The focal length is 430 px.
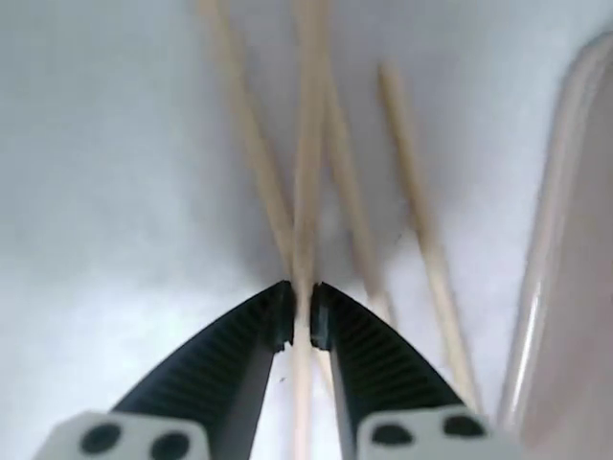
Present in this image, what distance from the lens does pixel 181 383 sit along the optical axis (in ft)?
0.30

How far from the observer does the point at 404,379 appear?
0.311 ft

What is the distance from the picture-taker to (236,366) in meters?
0.10

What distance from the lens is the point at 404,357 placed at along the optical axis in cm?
10.2

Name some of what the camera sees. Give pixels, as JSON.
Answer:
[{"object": "basket wall", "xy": [566, 240]}]

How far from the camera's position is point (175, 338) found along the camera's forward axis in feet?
0.50

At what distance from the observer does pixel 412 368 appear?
98 mm

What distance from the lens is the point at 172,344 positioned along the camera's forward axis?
15.3 cm

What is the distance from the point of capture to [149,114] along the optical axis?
4.96 inches
